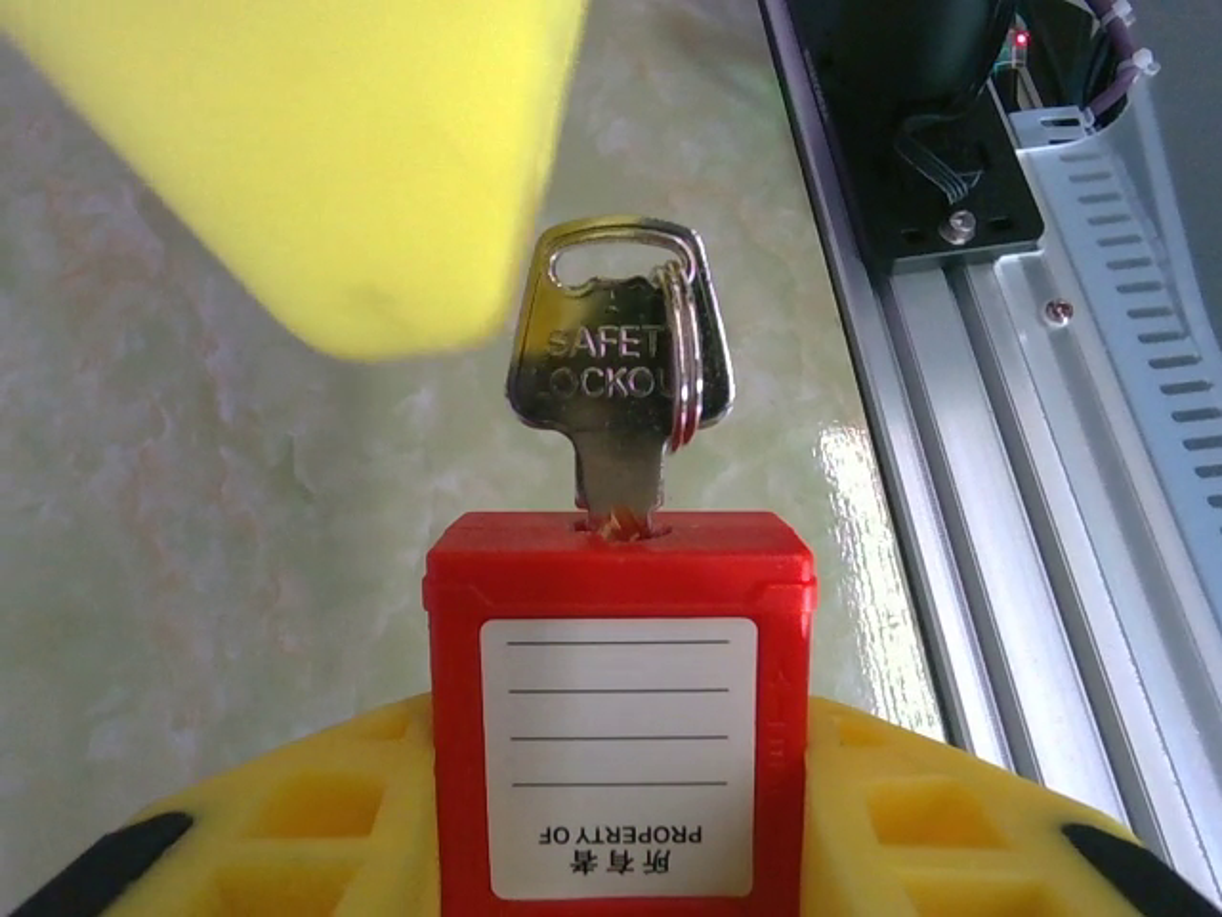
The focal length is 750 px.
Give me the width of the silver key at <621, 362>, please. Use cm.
2.3 cm
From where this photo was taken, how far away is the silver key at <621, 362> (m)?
0.079 m
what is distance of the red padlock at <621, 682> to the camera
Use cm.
7.3 cm
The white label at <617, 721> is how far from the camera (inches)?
2.9 in
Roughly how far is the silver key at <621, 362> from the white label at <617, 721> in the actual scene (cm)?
3.6 cm
